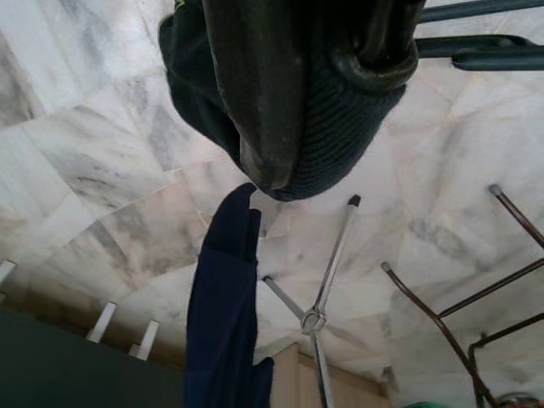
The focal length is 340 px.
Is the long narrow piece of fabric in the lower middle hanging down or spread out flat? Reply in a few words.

Hanging down

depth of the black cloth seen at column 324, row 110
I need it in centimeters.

6.9 cm

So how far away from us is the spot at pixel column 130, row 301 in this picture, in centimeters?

133.7 cm

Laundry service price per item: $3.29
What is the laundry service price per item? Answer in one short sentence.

The laundry service costs $3.29 per item.

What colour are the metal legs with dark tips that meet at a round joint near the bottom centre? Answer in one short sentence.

The metal legs are silver.

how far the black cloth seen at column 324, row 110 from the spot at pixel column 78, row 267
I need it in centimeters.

138.3 cm

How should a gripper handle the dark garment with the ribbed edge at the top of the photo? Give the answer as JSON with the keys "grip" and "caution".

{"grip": "pinch a fold of the fabric firmly", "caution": "lift slowly so it does not snag on anything nearby"}

